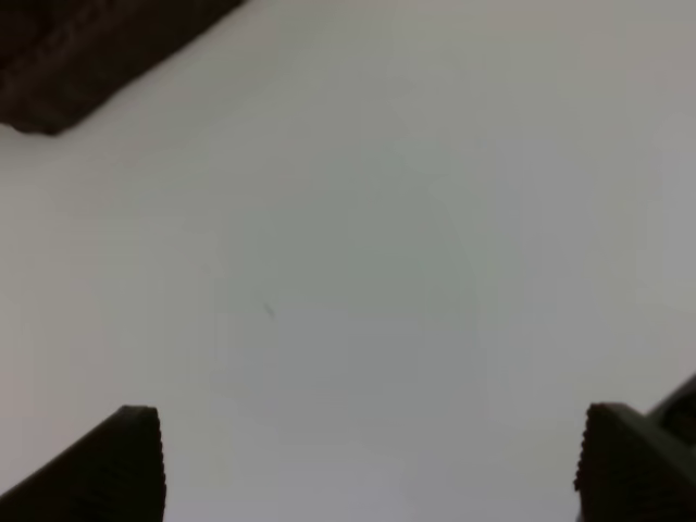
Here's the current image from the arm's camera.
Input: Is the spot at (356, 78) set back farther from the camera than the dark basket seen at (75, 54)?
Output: Yep
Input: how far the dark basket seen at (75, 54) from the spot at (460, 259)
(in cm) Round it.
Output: 25
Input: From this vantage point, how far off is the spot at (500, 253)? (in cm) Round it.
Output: 41
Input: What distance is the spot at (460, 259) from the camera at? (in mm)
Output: 416
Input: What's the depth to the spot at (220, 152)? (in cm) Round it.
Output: 44
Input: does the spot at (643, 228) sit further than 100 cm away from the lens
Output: Nope
